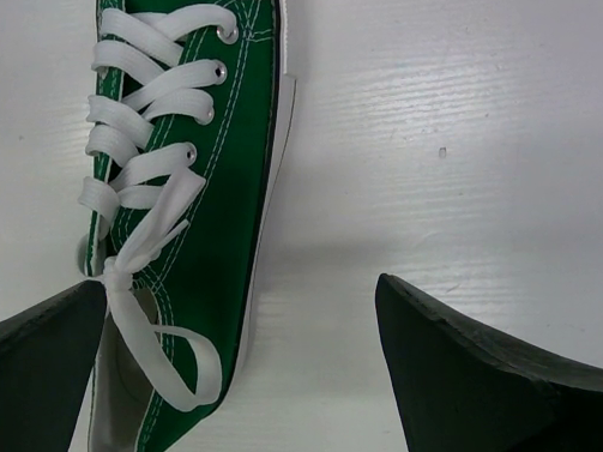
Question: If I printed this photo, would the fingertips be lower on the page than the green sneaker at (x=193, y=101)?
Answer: yes

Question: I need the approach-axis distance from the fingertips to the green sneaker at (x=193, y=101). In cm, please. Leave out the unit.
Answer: 6.8

